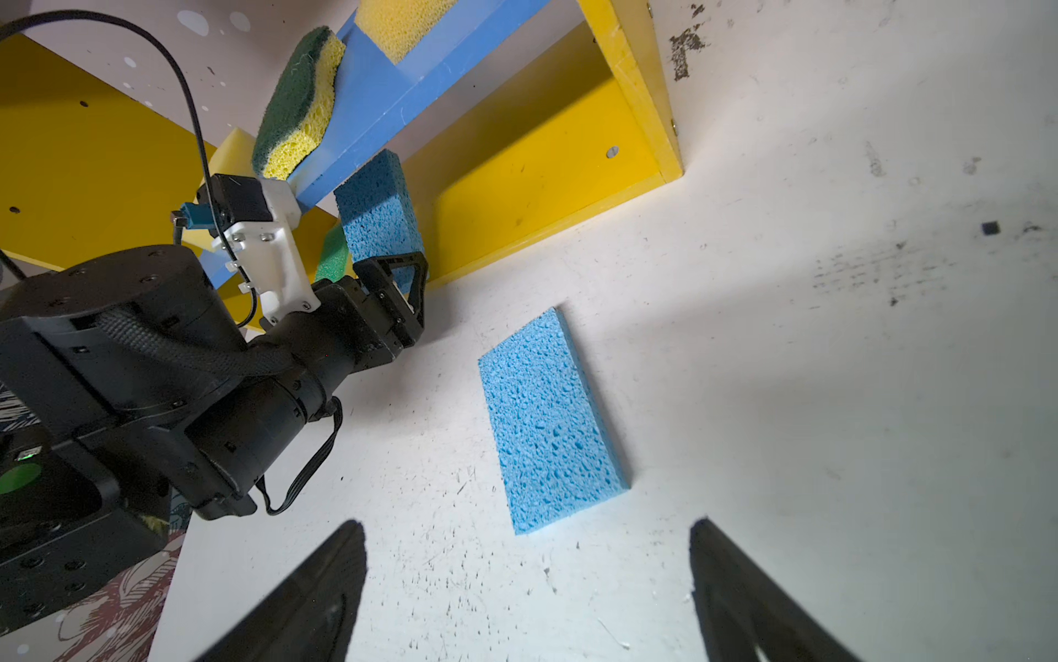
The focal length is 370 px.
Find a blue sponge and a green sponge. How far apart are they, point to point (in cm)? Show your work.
Blue sponge: pixel (560, 465), depth ≈ 22.1 cm
Green sponge: pixel (299, 108), depth ≈ 25.6 cm
Offset across the image ≈ 28.0 cm
Depth offset = 25.6 - 22.1 = 3.5 cm
Total distance = √(offset across the image² + depth offset²) = √(28.0² + 3.5²) = 28.2 cm
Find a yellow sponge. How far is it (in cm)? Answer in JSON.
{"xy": [402, 28], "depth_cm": 19.7}
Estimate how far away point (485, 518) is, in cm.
25.7
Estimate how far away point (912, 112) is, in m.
0.182
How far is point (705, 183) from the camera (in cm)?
23.5
